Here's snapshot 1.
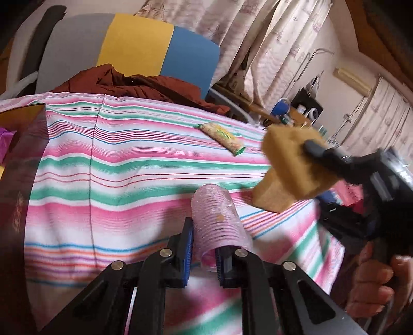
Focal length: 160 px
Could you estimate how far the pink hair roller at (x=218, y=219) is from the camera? 4.1in
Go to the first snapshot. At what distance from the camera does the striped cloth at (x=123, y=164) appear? 6.6in
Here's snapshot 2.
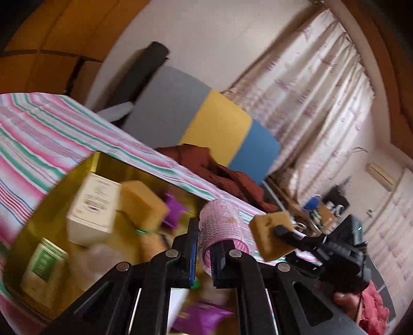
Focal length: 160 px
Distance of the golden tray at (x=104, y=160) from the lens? 9.6in
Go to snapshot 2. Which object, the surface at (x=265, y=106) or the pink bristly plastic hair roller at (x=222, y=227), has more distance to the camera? The surface at (x=265, y=106)
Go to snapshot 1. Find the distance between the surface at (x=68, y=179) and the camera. 4.5in
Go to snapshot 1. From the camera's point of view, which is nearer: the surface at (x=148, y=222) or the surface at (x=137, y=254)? The surface at (x=137, y=254)
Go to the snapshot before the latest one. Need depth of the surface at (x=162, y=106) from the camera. 13.4in
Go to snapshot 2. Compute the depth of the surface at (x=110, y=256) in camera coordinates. 5.0in
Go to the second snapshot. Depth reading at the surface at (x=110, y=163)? 9.8in
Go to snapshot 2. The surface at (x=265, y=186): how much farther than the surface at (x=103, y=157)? 38.0in
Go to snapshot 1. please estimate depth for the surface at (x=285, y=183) 4.7in
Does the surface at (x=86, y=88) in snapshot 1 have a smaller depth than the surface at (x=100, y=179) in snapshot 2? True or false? False
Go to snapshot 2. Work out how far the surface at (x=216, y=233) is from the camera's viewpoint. 3.9in
